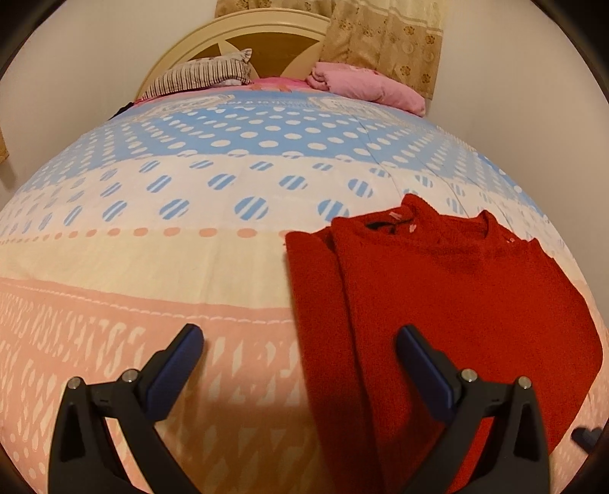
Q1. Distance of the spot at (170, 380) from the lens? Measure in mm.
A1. Approx. 73 millimeters

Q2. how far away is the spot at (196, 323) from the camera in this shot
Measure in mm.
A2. Approx. 124 millimeters

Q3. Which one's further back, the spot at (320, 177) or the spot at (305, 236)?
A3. The spot at (320, 177)

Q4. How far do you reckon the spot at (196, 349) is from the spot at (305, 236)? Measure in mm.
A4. Approx. 93 millimeters

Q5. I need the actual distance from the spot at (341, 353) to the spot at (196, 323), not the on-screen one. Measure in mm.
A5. Approx. 84 millimeters

